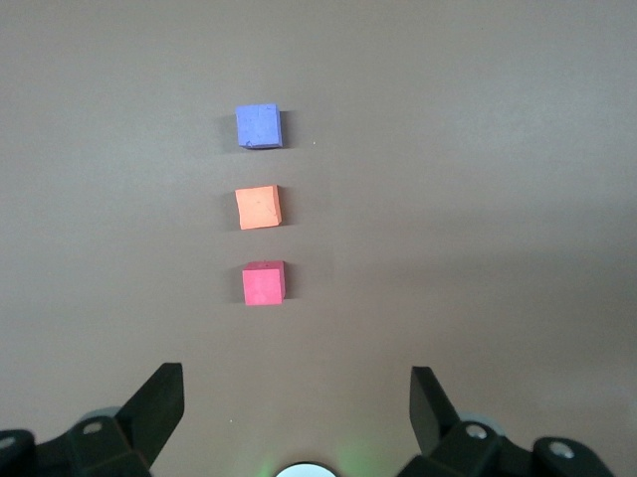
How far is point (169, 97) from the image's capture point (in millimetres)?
625

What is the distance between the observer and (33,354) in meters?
0.697

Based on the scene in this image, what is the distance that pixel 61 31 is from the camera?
0.607 metres

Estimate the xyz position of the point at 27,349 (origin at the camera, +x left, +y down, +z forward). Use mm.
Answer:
(535, 194, 695)

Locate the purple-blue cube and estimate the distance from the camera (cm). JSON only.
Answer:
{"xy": [259, 127], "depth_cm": 58.0}

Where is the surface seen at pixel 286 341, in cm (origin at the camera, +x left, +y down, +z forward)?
(6.4, 17.8, 69.6)

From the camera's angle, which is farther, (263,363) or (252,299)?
(263,363)

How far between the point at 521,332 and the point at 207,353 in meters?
0.570

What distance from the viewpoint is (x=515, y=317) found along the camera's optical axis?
691 millimetres

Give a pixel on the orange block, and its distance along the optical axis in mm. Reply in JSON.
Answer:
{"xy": [259, 208], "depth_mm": 597}

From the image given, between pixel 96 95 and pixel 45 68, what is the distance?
88mm

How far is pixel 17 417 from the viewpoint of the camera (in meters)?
0.717

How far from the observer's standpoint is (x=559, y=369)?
0.707 metres

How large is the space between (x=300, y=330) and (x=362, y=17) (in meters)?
0.532

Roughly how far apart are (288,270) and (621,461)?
73.9cm

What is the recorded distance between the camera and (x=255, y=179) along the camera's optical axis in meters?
0.648

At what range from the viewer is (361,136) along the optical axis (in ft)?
2.092

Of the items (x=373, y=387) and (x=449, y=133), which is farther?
(x=373, y=387)

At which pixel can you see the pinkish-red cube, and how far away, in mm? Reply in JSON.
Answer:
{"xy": [263, 283], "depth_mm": 619}

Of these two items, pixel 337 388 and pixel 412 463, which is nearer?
pixel 412 463
